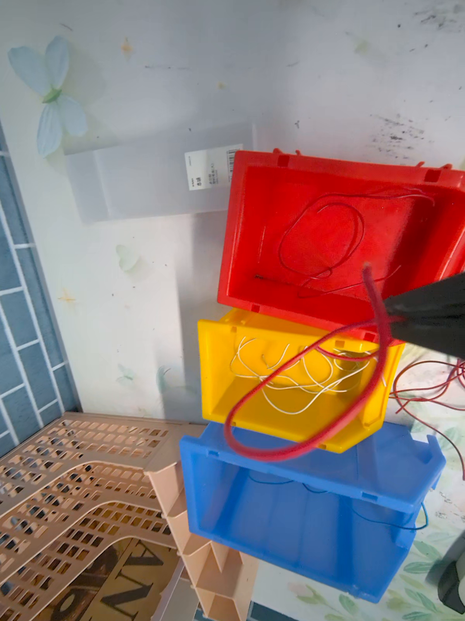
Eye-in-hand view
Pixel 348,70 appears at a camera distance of 225 mm.
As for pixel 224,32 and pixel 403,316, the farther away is pixel 224,32.
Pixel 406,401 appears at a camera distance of 287 mm.
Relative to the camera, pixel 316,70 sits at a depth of 232 mm.
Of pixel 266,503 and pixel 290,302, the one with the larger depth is pixel 266,503.
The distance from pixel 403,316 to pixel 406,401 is 269 mm.
